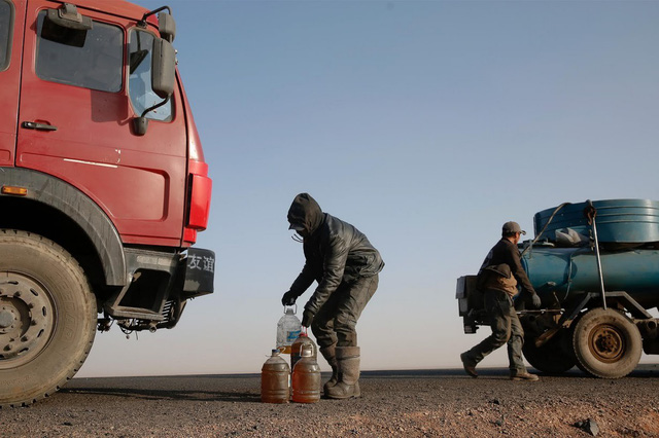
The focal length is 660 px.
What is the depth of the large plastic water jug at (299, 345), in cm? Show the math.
Edges: (304, 328), (292, 370)
Actual span ≈ 41.2 cm
Apparent span = √((304 - 292)² + (370 - 328)²) = 44 px
Distance = focal length · actual span / apparent span = 660 · 41.2 / 44 = 618.0 cm
